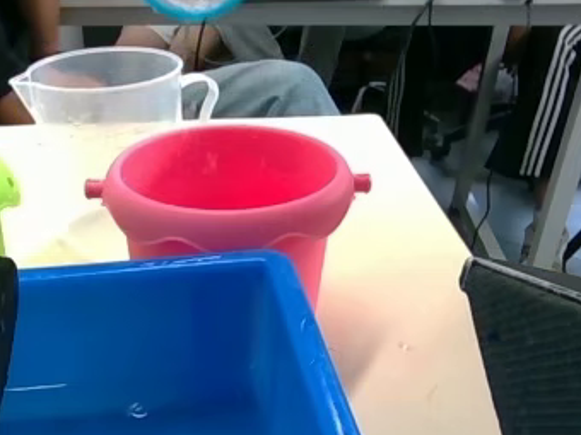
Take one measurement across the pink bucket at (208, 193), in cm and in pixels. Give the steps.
Real size ≈ 10.6 cm
Edges: (109, 168), (336, 226)
Size in pixels = √((336 - 109)² + (226 - 168)²) = 234 px
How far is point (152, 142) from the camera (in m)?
0.344
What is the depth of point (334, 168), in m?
0.318
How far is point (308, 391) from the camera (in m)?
0.210
